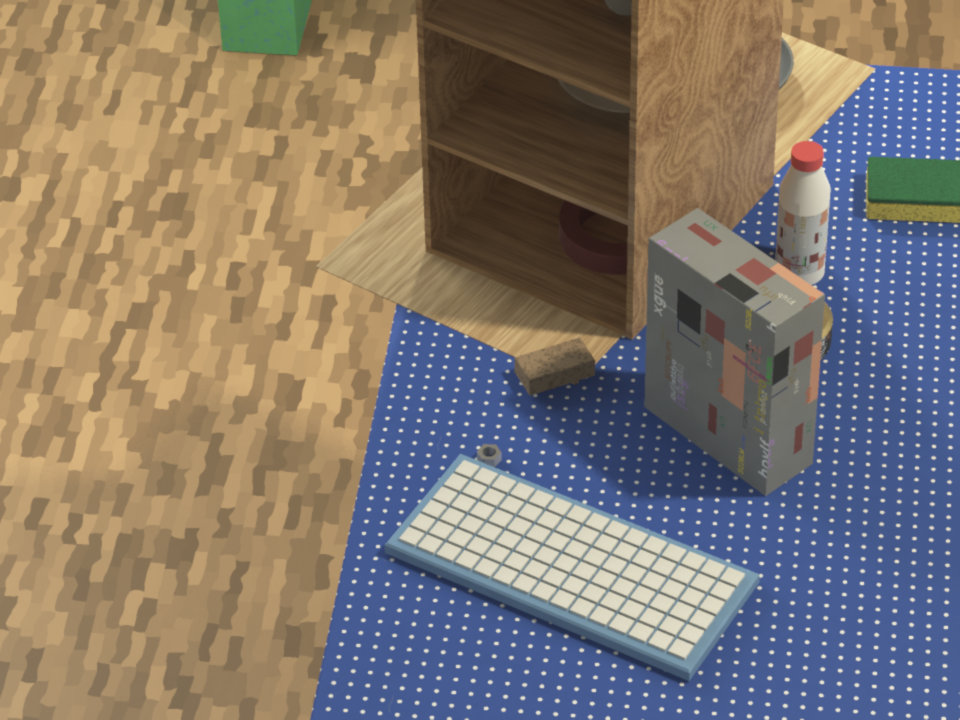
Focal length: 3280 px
**How far is the keyboard @ (574,566) from where the picture was taken? Use a full sentence.**
In camera coordinates, the keyboard @ (574,566) has a depth of 2.84 m.

**At what distance from the camera does the box @ (732,350) appear? Use a full sentence.**
The photo places the box @ (732,350) at a depth of 2.84 m.

**Say which is more distant from the camera: the spot at (244,33) or the spot at (669,116). Use a full sentence.**
Between the spot at (244,33) and the spot at (669,116), the one lying at greater depth is the spot at (244,33).

**I want to know how far the nut @ (489,451) is from the camera. Use a full sentence.**
The photo places the nut @ (489,451) at a depth of 2.96 m.

**Distance between the box @ (732,350) and the keyboard @ (574,566) please
Use a full sentence.**
Going straight from the box @ (732,350) to the keyboard @ (574,566) covers 0.23 m.

**Of the spot at (240,267) and the spot at (720,378), which is a longer way from the camera? Use a full sentence.**
Comparing how far the spot at (240,267) and the spot at (720,378) are from the camera, the farther is the spot at (240,267).

**i need the depth for the spot at (543,135)
Use a full sentence.**
The camera is separated from the spot at (543,135) by 3.06 m.

